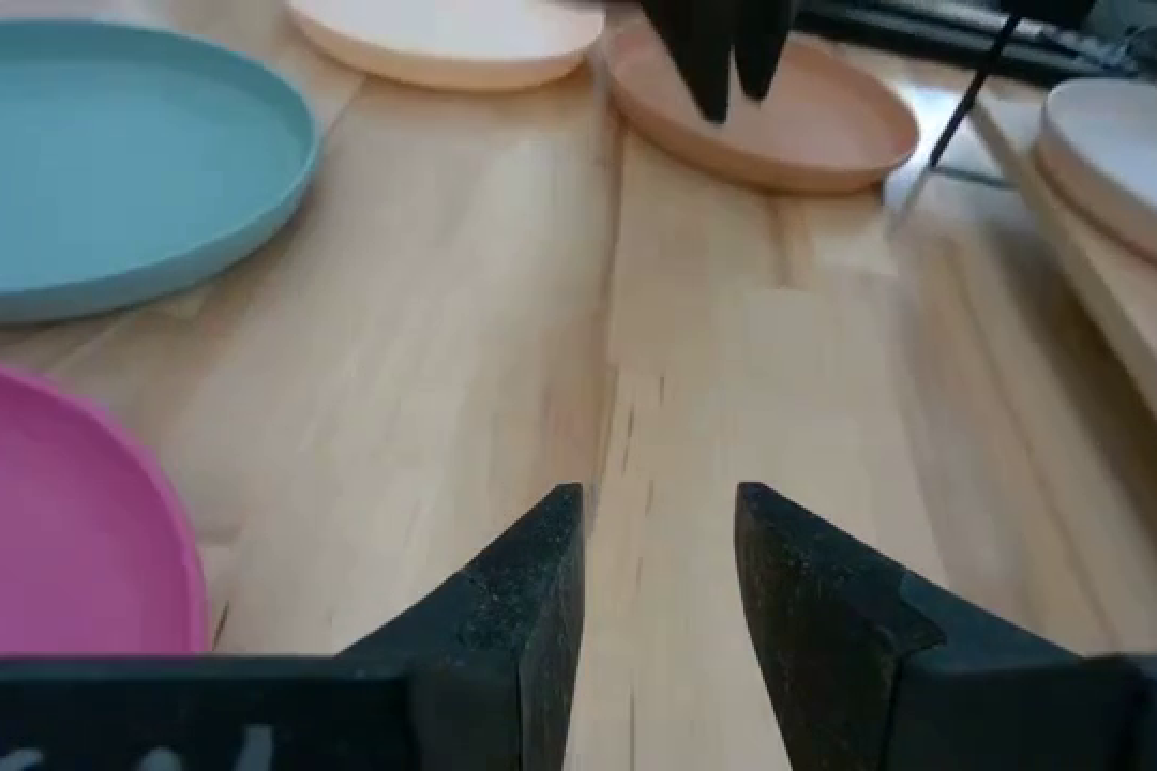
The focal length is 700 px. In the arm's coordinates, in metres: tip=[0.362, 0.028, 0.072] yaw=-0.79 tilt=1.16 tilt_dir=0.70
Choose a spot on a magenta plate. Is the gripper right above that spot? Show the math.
Magenta plate: pixel (61, 568)
Going straight down, the gripper lands at: (584, 705)
Gap right in the image ≈ -0.123 m
Gap up in the image ≈ 0.019 m
Image right, in the arm's axes = (cos(yaw), sin(yaw)) = (cos(-0.79), sin(-0.79)) = (0.704, -0.710)
Image up, in the arm's axes = (-sin(yaw), cos(yaw)) = (0.710, 0.704)
Move = gap right · image right + gap up · image up = -0.123 · (0.704, -0.710) + 0.019 · (0.710, 0.704) = (-0.073, 0.101) m
Target = tip + move = (0.362, 0.028) + (-0.073, 0.101) = (0.289, 0.129) m
Distance to move = √((-0.073)² + 0.101²) = 0.125 m
Lined up (within 0.02 m)? 0.125 ≥ 0.02, so no
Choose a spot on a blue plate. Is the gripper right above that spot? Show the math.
Blue plate: pixel (123, 142)
Going straight down, the gripper lands at: (584, 705)
Gap right in the image ≈ -0.193 m
Gap up in the image ≈ 0.199 m
Image right, in the arm's axes = (cos(yaw), sin(yaw)) = (cos(-0.79), sin(-0.79)) = (0.704, -0.710)
Image up, in the arm's axes = (-sin(yaw), cos(yaw)) = (0.710, 0.704)
Move = gap right · image right + gap up · image up = -0.193 · (0.704, -0.710) + 0.199 · (0.710, 0.704) = (0.005, 0.277) m
Target = tip + move = (0.362, 0.028) + (0.005, 0.277) = (0.367, 0.305) m
Distance to move = √(0.005² + 0.277²) = 0.277 m
Lined up (within 0.02 m)? 0.277 ≥ 0.02, so no
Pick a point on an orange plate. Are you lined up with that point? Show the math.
Orange plate: pixel (823, 140)
Going straight down, the gripper lands at: (584, 705)
Gap right in the image ≈ 0.132 m
Gap up in the image ≈ 0.325 m
Image right, in the arm's axes = (cos(yaw), sin(yaw)) = (cos(-0.79), sin(-0.79)) = (0.704, -0.710)
Image up, in the arm's axes = (-sin(yaw), cos(yaw)) = (0.710, 0.704)
Move = gap right · image right + gap up · image up = 0.132 · (0.704, -0.710) + 0.325 · (0.710, 0.704) = (0.324, 0.135) m
Target = tip + move = (0.362, 0.028) + (0.324, 0.135) = (0.686, 0.163) m
Distance to move = √(0.324² + 0.135²) = 0.351 m
Lined up (within 0.02 m)? 0.351 ≥ 0.02, so no
